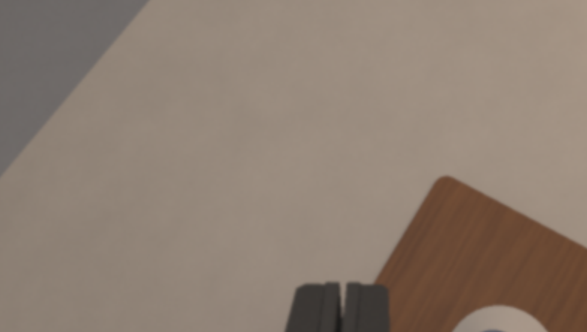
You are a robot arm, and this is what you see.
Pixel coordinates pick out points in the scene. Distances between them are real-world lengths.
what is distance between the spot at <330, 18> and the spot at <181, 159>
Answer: 18.9 centimetres
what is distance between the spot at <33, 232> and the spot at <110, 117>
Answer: 12.3 centimetres
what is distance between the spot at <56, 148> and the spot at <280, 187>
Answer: 23.8 centimetres
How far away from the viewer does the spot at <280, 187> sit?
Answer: 58.9 centimetres
